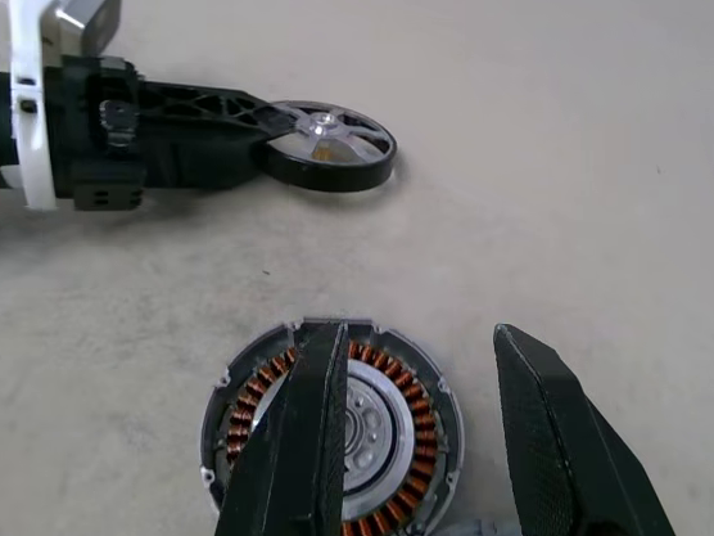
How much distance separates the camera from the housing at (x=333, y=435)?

Depth: 75mm.

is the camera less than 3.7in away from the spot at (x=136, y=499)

No.

